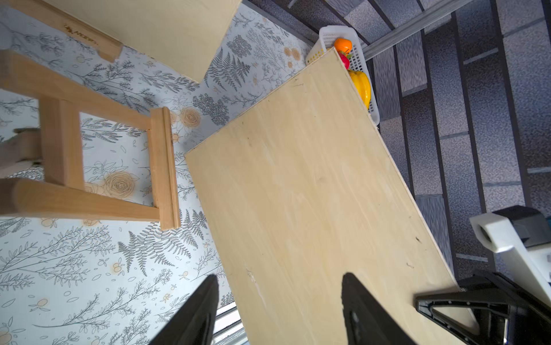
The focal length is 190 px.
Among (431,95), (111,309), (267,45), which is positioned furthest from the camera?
(431,95)

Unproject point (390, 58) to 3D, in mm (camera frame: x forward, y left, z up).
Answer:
(763, -459, 427)

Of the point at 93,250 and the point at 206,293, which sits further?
the point at 93,250

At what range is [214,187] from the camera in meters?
0.333

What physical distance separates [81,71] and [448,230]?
3.217ft

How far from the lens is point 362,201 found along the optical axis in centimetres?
24.9

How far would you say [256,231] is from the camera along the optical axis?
11.96 inches

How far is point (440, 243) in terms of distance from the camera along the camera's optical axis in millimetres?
636

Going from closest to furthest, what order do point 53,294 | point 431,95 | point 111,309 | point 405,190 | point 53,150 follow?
1. point 53,150
2. point 405,190
3. point 53,294
4. point 111,309
5. point 431,95

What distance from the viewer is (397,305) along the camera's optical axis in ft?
0.774

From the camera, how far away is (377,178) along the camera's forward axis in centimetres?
24.1

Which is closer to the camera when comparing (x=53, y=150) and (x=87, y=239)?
(x=53, y=150)

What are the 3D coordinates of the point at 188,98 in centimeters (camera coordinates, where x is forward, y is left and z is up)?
(41.3, 18.4, 14.6)

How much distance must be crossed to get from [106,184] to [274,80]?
0.466 metres

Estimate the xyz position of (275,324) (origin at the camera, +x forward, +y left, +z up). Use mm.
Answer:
(300, 0, -219)

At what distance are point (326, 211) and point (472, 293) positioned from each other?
17.3cm

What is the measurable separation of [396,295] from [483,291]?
0.085 m

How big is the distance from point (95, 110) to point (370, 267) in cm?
34.2

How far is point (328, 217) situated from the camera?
265mm

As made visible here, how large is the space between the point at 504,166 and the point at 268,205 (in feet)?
2.272

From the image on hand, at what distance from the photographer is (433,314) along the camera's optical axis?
0.714ft

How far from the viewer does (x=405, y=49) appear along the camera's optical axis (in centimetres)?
72.0

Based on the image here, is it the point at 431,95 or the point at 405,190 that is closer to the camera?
the point at 405,190
